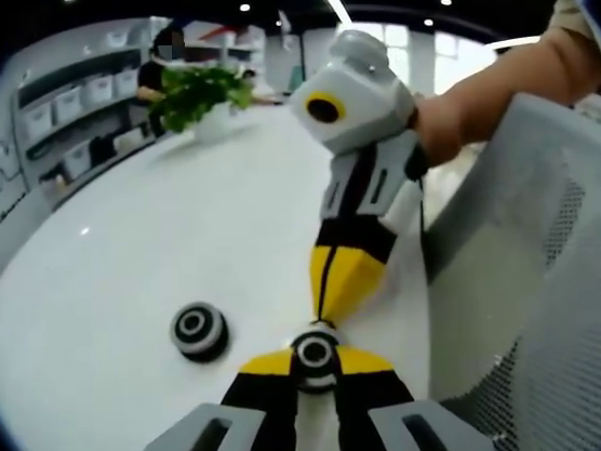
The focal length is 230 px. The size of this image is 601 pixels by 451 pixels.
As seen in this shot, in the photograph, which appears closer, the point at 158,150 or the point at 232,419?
the point at 232,419

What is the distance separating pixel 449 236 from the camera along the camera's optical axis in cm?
19.9

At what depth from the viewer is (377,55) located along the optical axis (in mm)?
113

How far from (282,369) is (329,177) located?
0.31 m

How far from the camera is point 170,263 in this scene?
0.22m

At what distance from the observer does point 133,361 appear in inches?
4.96

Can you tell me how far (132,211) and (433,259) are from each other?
0.49 meters

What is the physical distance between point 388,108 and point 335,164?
0.07m

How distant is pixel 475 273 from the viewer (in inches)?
6.23

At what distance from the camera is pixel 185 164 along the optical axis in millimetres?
529

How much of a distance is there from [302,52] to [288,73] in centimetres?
295.2

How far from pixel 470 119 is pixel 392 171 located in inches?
4.81

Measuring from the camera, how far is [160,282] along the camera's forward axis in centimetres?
19.9

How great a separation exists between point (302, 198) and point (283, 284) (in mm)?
148

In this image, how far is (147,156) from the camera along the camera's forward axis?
2.514ft

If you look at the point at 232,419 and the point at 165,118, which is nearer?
the point at 232,419

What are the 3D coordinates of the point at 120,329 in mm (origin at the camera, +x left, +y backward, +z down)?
(173, -151, 93)

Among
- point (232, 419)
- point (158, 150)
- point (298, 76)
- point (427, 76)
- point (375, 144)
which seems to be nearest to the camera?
point (232, 419)

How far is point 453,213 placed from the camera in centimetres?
19.5

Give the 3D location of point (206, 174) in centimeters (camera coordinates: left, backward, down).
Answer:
(19.1, -43.5, -10.6)

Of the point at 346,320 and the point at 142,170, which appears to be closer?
the point at 346,320

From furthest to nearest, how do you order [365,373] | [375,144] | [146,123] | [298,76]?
[146,123], [298,76], [375,144], [365,373]

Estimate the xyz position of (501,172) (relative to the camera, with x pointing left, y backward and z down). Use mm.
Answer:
(-176, -142, -52)
